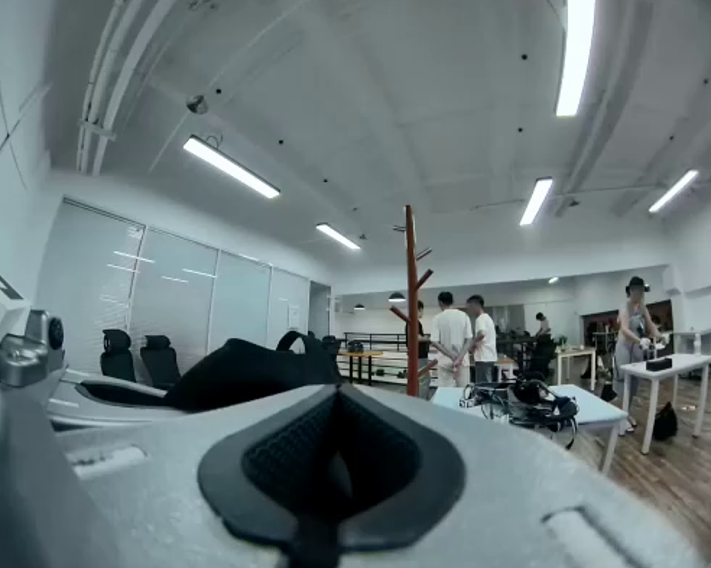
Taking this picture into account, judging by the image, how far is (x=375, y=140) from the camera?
2600mm

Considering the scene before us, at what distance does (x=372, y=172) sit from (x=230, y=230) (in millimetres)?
2481

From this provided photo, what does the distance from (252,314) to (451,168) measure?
3.996 m

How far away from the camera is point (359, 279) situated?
17.932 feet

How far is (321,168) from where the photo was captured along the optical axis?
10.174 feet

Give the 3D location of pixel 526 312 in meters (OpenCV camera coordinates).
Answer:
(4.067, 0.716, 4.510)

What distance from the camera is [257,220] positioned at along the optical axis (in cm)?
361.5

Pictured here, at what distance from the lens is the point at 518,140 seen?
2.271 meters

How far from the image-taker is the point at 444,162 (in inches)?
114.60

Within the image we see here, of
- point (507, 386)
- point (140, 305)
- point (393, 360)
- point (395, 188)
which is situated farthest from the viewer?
point (393, 360)

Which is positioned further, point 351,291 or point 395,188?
point 351,291

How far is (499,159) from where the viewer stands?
2675 mm

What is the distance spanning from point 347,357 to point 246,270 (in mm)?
3117

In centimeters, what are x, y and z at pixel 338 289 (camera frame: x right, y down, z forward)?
(-42.7, 15.2, 561.4)

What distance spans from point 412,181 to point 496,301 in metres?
3.515

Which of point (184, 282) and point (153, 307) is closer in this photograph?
point (153, 307)

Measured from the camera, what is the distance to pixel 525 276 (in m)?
3.868

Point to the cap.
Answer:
(247, 372)
